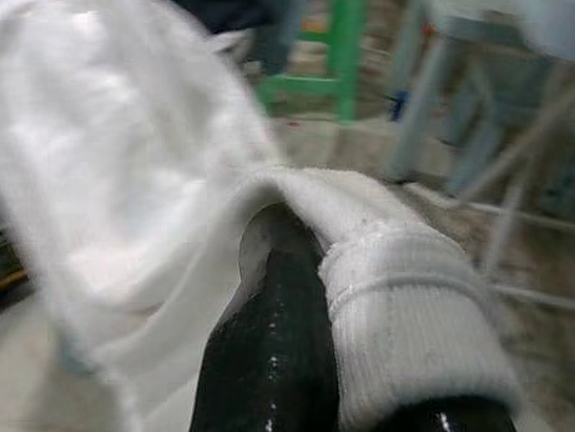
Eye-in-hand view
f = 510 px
> Tell me how far it is between the ribbed knit cuff at (404, 309) and the surface at (334, 280).
10 millimeters.
> From the camera, how far is the ribbed knit cuff at (404, 309)?
A: 20 millimeters
B: 60 millimeters
C: 11 millimeters
D: 34 millimeters
B
> Which is at less depth: the surface at (334, 280) or the surface at (9, 15)?
A: the surface at (334, 280)
B: the surface at (9, 15)
A
> Distance of the surface at (381, 287) relative to the surface at (392, 280)?
2 millimeters.
